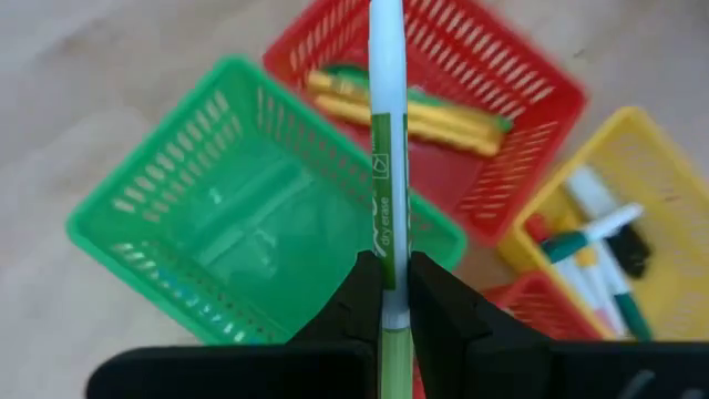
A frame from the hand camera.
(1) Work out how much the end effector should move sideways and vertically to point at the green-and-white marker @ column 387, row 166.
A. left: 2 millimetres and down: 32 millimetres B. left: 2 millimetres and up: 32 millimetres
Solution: B.
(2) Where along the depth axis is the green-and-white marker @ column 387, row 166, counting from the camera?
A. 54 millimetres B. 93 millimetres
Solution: B.
